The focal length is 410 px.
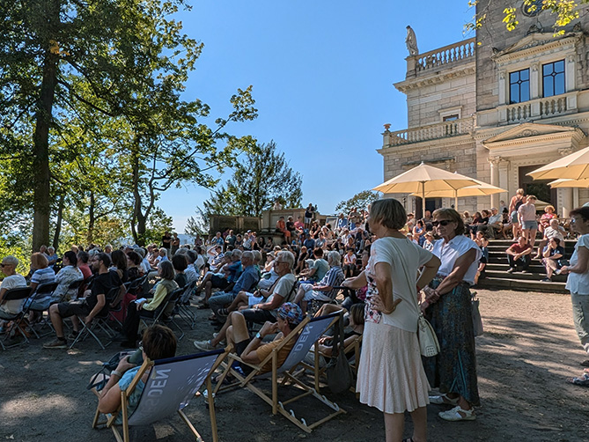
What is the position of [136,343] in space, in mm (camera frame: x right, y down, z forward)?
(-2224, 1725, 5564)

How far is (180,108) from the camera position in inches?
600

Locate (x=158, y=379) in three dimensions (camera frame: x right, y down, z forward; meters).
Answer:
(-0.87, 1.01, 2.55)

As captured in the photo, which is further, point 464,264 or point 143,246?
point 143,246

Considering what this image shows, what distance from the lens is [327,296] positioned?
622 centimetres

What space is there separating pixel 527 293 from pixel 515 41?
13523mm

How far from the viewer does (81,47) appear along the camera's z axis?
11.7m

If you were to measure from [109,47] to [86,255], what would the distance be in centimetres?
919

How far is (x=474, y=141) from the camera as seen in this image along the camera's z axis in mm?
19782

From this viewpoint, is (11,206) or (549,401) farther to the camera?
(11,206)

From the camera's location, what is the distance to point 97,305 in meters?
5.28

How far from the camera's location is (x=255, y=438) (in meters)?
3.16

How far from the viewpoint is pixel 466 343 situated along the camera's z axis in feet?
11.0

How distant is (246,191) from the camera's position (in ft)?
108

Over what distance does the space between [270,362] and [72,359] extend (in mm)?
2831

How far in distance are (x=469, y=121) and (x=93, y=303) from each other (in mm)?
19395

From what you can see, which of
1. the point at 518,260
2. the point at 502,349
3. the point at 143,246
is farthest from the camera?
the point at 143,246

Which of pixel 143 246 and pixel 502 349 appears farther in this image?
pixel 143 246

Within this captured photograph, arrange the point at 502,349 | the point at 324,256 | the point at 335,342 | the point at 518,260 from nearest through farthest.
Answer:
the point at 335,342 < the point at 502,349 < the point at 324,256 < the point at 518,260

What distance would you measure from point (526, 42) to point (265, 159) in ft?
63.9

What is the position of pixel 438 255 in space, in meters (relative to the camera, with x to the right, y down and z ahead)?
(1.20, 0.29, 3.58)

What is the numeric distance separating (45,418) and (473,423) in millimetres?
3557

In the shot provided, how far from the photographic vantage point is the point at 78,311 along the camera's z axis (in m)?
5.45
